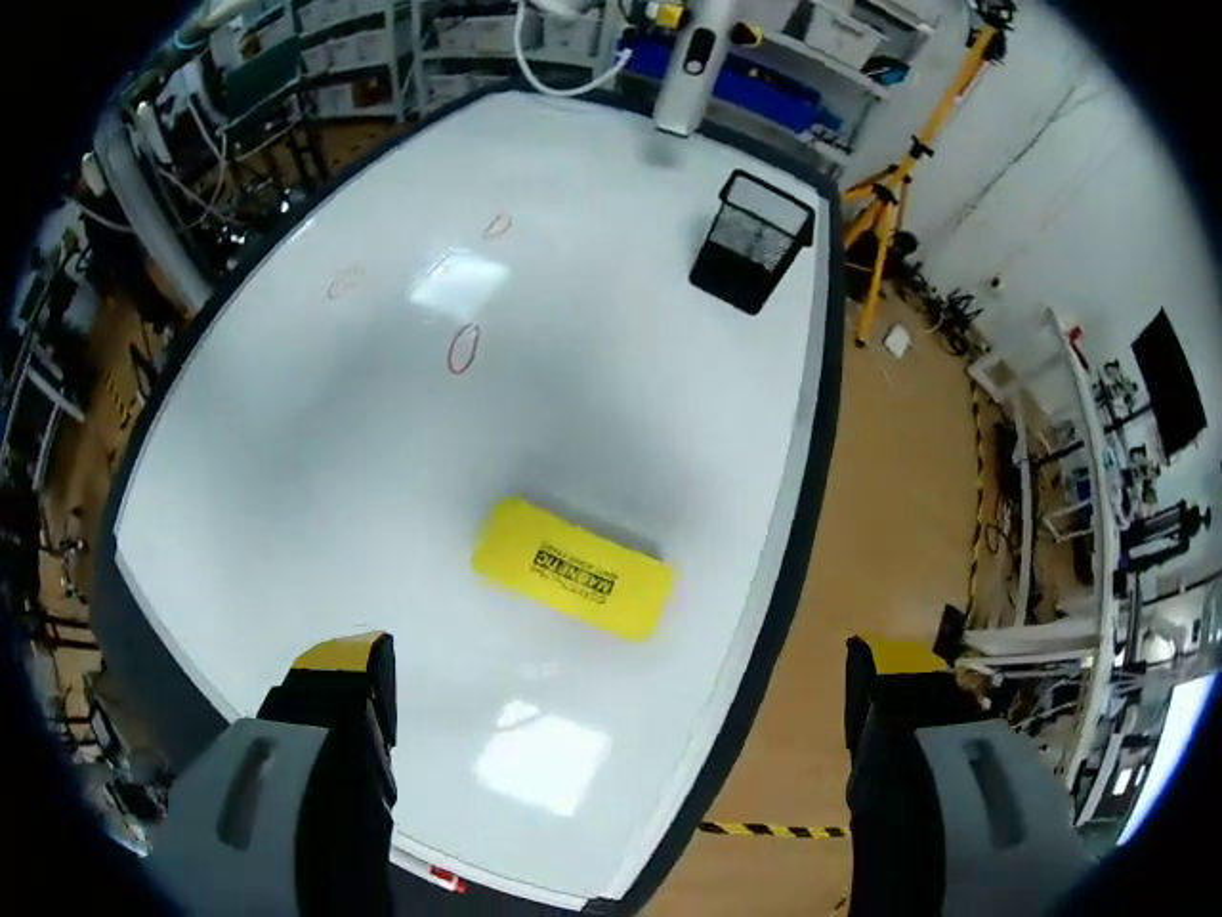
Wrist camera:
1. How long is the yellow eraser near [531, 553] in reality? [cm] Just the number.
10.8
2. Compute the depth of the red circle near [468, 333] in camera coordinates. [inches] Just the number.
10.9
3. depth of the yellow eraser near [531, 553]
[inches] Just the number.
8.3
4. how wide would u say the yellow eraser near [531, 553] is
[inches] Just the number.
1.8
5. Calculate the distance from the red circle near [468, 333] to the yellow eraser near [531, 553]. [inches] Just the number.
6.9
